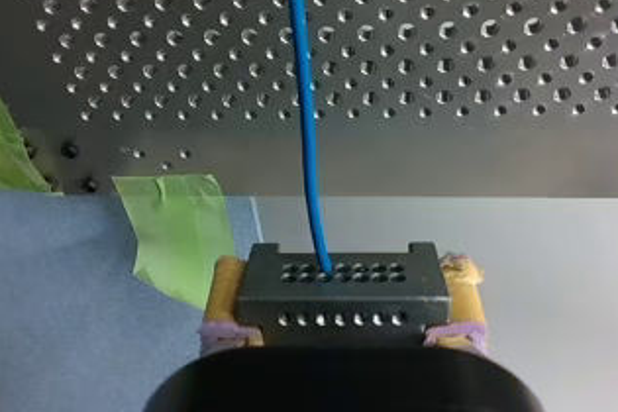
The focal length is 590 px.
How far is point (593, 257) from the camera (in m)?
0.41
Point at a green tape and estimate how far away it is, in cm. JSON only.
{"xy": [175, 205], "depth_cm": 39.8}
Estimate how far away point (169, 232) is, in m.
0.41
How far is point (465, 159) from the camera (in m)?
0.35
